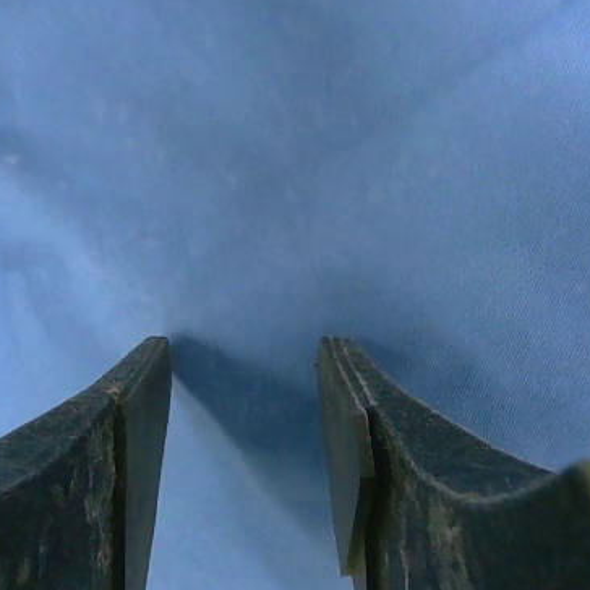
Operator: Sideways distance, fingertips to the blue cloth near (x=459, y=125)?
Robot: Right by 5 centimeters.
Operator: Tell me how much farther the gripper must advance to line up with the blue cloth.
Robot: Approximately 3 centimeters.
